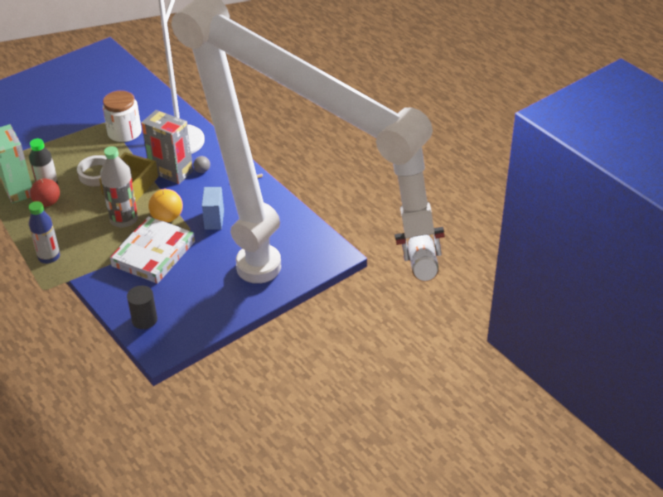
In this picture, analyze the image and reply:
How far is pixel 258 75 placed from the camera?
4.576 m

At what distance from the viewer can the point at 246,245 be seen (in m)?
2.421

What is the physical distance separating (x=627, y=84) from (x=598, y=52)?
179.9cm

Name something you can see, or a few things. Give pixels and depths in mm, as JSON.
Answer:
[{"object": "bottle", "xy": [118, 190], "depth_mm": 2551}]

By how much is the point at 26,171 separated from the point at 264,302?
703 mm

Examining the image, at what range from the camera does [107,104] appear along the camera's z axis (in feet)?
9.212

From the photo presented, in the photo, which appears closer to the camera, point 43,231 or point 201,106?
point 43,231

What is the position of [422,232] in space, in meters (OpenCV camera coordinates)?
(0.177, -0.032, 2.136)

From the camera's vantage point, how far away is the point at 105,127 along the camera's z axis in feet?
9.584

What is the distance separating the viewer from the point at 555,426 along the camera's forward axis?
3241 mm

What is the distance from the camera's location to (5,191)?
273.3cm

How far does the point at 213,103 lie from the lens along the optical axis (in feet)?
7.251

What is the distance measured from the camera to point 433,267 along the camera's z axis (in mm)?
2122

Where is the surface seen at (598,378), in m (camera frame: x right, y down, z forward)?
(0.753, 0.365, 3.082)

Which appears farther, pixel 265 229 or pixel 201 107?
pixel 201 107

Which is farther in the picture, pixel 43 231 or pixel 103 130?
pixel 103 130

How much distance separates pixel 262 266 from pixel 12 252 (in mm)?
1646

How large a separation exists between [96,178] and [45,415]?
92.6 cm
